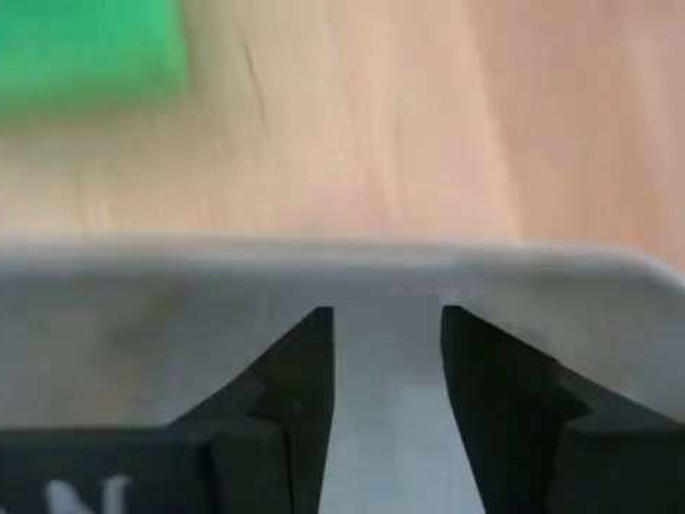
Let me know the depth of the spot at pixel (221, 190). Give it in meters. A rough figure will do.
0.15 m.
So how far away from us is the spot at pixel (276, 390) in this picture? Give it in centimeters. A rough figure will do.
7 cm.
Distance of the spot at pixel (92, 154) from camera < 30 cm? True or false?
True.
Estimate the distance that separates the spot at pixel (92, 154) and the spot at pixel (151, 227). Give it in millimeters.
32 mm.
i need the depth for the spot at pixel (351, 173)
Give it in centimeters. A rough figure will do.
15 cm.
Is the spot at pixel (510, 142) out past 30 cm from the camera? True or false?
False.
